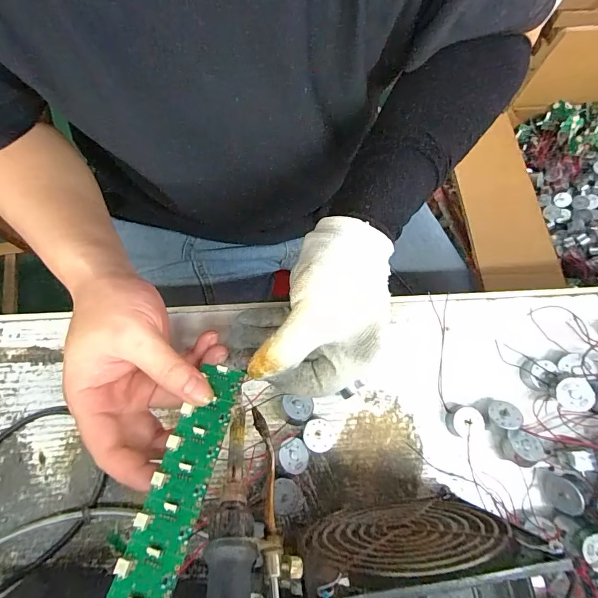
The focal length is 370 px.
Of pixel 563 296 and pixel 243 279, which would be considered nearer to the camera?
pixel 563 296

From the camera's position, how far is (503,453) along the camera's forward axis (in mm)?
301

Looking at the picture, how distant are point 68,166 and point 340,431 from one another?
1.076ft

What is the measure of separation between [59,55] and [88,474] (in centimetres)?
29.1

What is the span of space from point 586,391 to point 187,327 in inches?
11.97

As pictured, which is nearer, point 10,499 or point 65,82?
point 65,82

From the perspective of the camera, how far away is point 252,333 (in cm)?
26.1

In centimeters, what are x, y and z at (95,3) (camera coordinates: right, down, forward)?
(-11.5, -16.7, 19.2)

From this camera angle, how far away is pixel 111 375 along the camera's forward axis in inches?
8.87

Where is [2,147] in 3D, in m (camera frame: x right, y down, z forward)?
(-0.245, -0.125, 0.284)

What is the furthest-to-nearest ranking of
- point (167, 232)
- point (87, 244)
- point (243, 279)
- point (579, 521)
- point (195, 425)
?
point (243, 279) > point (167, 232) > point (579, 521) > point (87, 244) > point (195, 425)

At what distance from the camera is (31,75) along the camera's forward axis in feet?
0.78

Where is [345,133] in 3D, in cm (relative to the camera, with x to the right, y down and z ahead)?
(4.2, -15.6, 34.4)

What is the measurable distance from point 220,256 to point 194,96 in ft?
0.68

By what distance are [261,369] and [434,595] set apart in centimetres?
12.9

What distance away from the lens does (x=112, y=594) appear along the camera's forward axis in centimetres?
18.6

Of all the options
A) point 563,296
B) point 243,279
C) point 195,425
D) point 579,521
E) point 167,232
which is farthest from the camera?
point 243,279

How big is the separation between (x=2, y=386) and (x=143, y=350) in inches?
6.45

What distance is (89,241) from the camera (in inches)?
10.23

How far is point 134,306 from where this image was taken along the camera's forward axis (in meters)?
0.22

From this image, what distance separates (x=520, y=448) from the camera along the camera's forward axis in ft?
0.96

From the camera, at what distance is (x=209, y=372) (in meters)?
0.25

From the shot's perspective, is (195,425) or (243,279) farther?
(243,279)
